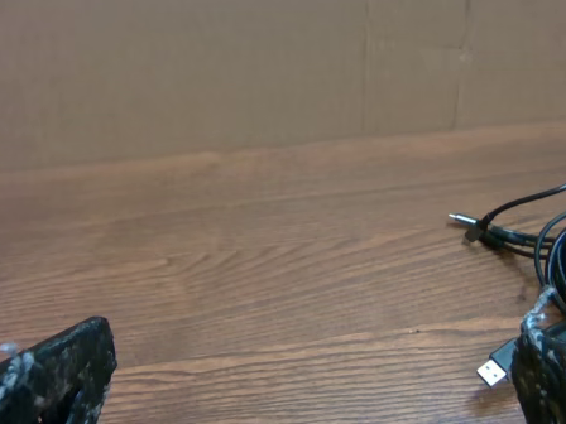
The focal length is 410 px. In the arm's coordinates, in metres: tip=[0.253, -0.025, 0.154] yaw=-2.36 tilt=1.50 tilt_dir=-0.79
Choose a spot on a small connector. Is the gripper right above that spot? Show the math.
Small connector: pixel (495, 369)
Going straight down, the gripper lands: below the picture
Error right in the picture: about 0.101 m
Error up in the picture: about 0.092 m
Picture right, in the arm's axes = (cos(yaw), sin(yaw)) = (cos(-2.36), sin(-2.36)) = (-0.710, -0.704)
Picture up, in the arm's axes = (-sin(yaw), cos(yaw)) = (0.704, -0.710)
Move = error right * picture right + error up * picture up = 0.101 * (-0.710, -0.704) + 0.092 * (0.704, -0.710) = (-0.007, -0.136) m
Goal = tip + move = (0.253, -0.025) + (-0.007, -0.136) = (0.246, -0.161) m
Length of the move = sqrt((-0.007)^2 + (-0.136)^2) = 0.136 m
Lined up (within 0.02 m)? 0.136 >= 0.02, so no
